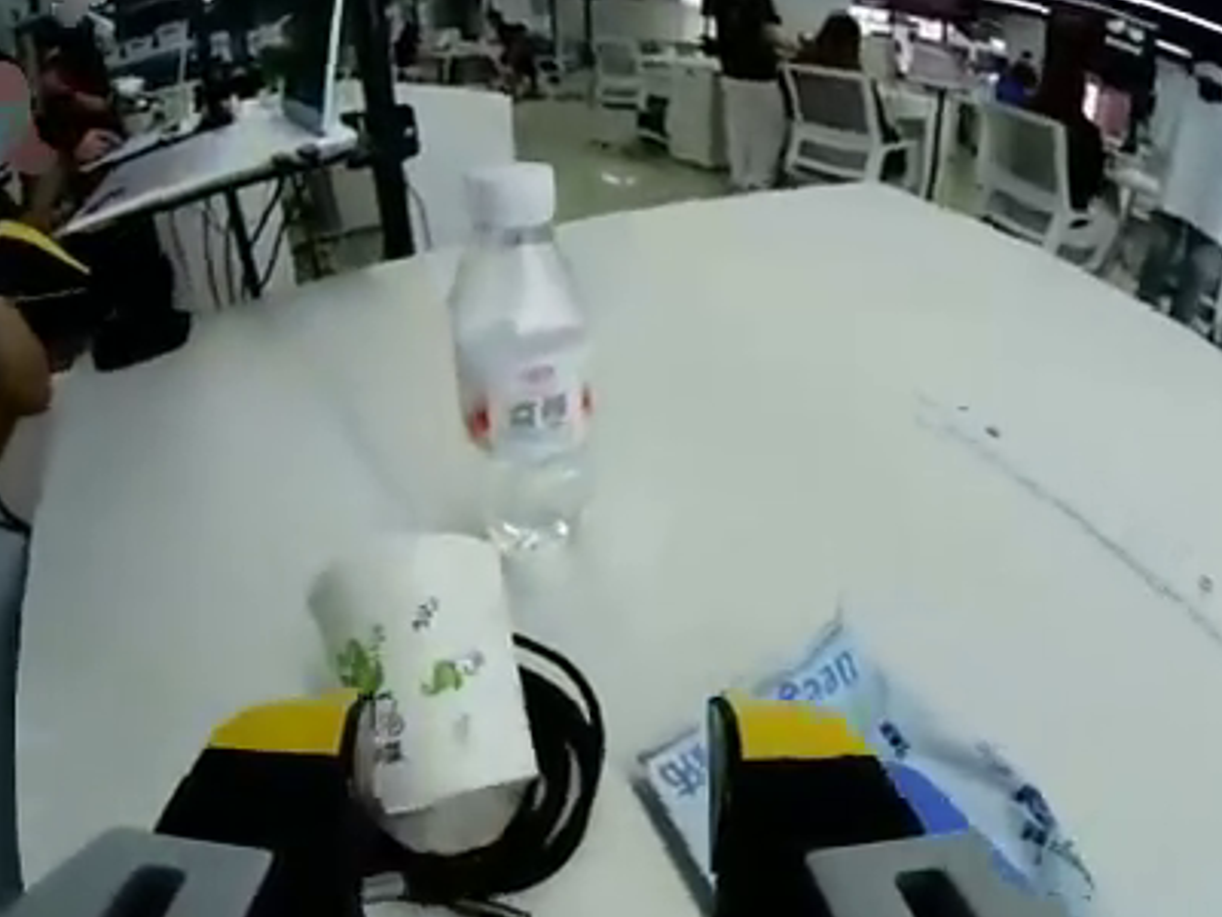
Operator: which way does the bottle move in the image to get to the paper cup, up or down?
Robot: Down.
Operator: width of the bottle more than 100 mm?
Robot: No.
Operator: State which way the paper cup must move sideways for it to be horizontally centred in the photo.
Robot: Right.
